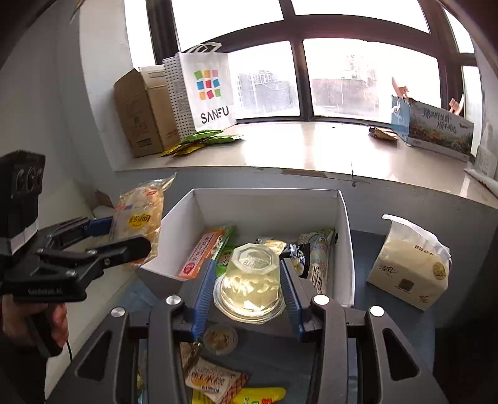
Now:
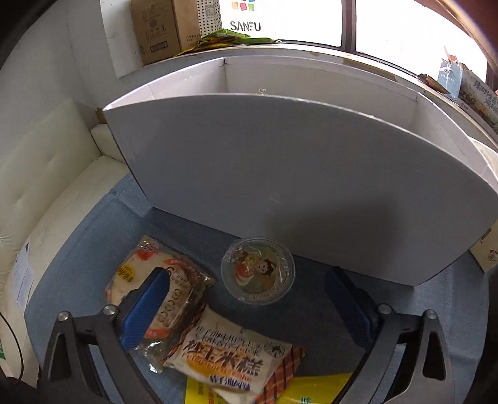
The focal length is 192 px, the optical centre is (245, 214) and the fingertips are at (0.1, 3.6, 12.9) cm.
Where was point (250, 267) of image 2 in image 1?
[216, 338]
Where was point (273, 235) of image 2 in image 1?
[228, 322]
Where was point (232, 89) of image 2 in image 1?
[204, 214]
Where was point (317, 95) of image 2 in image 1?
[263, 215]
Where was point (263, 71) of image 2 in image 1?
[222, 201]
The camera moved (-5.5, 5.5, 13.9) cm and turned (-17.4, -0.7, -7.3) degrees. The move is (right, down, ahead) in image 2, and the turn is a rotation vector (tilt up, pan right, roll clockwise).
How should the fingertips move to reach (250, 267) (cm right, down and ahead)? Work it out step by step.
Same point in image 1: (216, 338)
Lens distortion: too large to triangulate
Depth by eye ≈ 11.7 cm
Right of the camera = (x − centre x) × depth / focal length = (250 − 245) × 11.7 / 192 = 0.3 cm
Down from the camera = (y − centre y) × depth / focal length = (267 − 214) × 11.7 / 192 = 3.2 cm
Offset = (right, down, depth) − fingertips = (0.3, 3.2, 11.7) − (0.1, 3.6, 12.9) = (0.2, -0.4, -1.2) cm
Between the fingers? yes
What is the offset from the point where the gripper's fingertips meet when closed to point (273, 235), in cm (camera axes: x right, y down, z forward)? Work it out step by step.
Same point in image 1: (228, 322)
Lens distortion: too large to triangulate
Depth by eye ≈ 13.7 cm
Right of the camera = (x − centre x) × depth / focal length = (273 − 245) × 13.7 / 192 = 2.0 cm
Down from the camera = (y − centre y) × depth / focal length = (235 − 214) × 13.7 / 192 = 1.5 cm
Offset = (right, down, depth) − fingertips = (2.0, 1.5, 13.7) − (0.1, 3.6, 12.9) = (1.9, -2.1, 0.8) cm
Between the fingers? no
